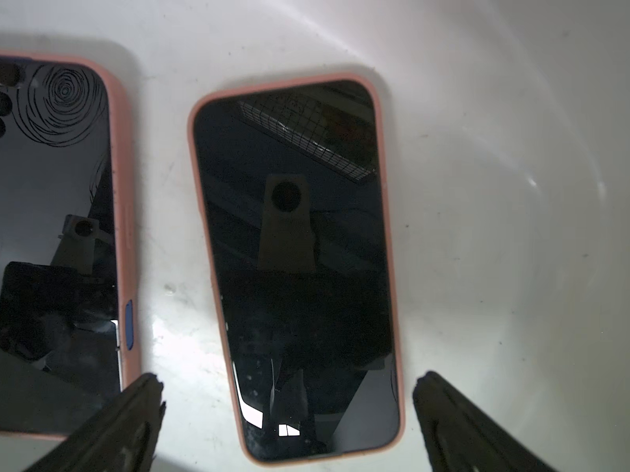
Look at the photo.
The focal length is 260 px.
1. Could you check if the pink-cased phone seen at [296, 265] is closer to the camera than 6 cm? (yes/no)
no
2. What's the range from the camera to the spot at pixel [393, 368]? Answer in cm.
About 12.4 cm.
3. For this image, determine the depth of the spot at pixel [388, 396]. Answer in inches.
That's 4.9 in.
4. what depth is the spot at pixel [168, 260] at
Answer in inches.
Estimated at 4.4 in.
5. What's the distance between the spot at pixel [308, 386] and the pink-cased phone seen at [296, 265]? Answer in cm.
I get 5.3 cm.
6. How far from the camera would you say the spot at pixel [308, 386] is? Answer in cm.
Somewhere near 12.1 cm.
